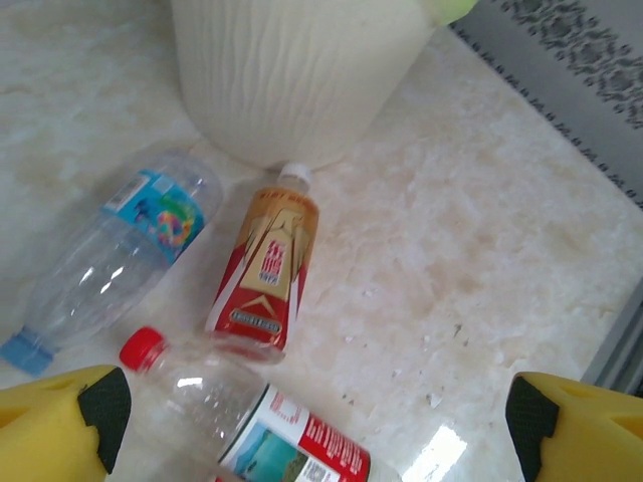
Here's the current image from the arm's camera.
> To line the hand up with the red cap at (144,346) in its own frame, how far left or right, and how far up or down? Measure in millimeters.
123 millimeters left, then 115 millimeters down.
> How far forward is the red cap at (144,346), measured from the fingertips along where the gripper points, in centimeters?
14.8 centimeters.
